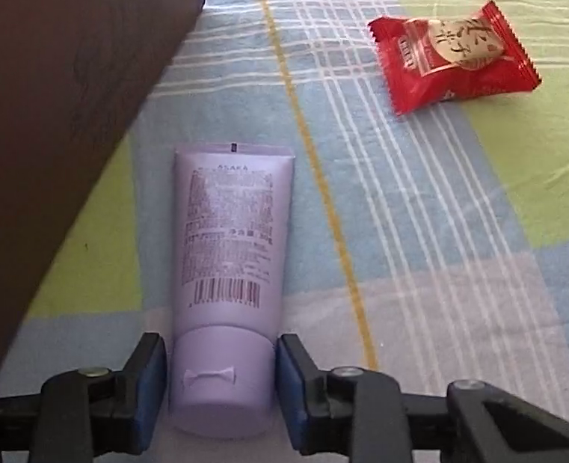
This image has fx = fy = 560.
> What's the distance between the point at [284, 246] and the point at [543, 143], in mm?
146 millimetres.
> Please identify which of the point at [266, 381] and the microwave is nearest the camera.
I don't see any microwave in this image.
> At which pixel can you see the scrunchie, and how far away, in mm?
I don't see the scrunchie anywhere in the frame.
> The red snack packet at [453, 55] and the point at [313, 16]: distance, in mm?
79 millimetres.
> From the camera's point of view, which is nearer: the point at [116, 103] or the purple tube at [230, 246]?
The purple tube at [230, 246].
